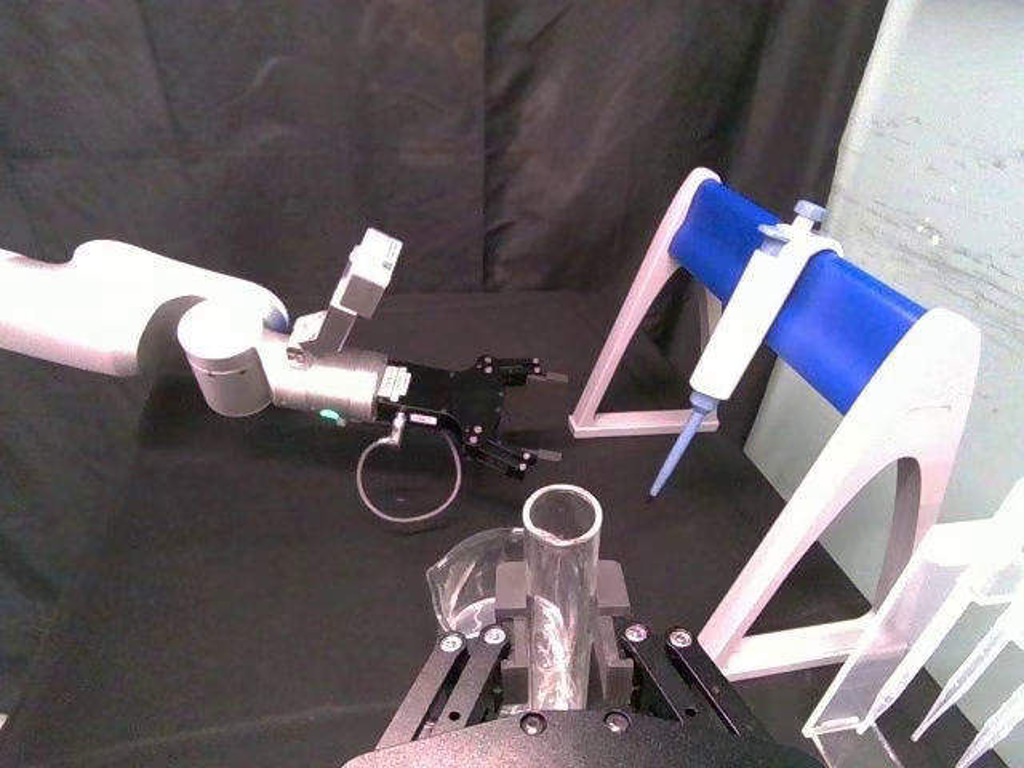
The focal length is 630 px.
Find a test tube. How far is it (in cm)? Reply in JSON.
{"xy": [560, 512], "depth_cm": 14.2}
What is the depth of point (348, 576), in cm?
48.5
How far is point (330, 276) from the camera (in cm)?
89.3
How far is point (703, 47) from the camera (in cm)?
78.5
